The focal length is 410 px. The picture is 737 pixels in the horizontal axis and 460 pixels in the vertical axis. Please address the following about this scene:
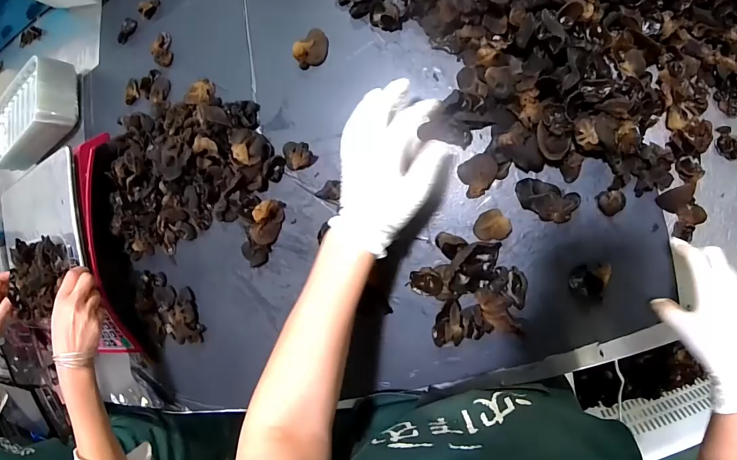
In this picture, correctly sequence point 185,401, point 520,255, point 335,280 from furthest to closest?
point 185,401, point 520,255, point 335,280

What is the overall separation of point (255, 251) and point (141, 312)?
25.4cm

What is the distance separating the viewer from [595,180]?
382 millimetres

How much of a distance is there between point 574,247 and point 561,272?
0.099 ft

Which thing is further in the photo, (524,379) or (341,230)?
(524,379)

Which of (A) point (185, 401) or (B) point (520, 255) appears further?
(A) point (185, 401)

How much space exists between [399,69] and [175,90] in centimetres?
33.4

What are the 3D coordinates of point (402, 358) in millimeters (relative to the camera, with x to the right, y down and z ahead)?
(36, 147, 454)

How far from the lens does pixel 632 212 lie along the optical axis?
372 millimetres

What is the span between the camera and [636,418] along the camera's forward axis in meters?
0.711

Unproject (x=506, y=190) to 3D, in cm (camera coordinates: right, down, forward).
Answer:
(14.3, -4.1, 40.8)

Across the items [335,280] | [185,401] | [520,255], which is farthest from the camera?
[185,401]

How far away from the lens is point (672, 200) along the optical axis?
349 mm

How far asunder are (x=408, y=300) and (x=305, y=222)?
147 mm

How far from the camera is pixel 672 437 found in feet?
1.918

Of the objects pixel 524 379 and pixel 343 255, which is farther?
pixel 524 379

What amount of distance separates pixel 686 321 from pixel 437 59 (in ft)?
1.197

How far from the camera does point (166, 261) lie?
540 millimetres

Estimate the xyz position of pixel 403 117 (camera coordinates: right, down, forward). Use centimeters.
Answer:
(3.0, -10.0, 35.7)

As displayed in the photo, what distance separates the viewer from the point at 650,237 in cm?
36.9

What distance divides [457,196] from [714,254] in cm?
27.1

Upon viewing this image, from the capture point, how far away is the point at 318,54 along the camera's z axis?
44.8cm

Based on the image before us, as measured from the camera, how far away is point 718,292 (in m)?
0.251
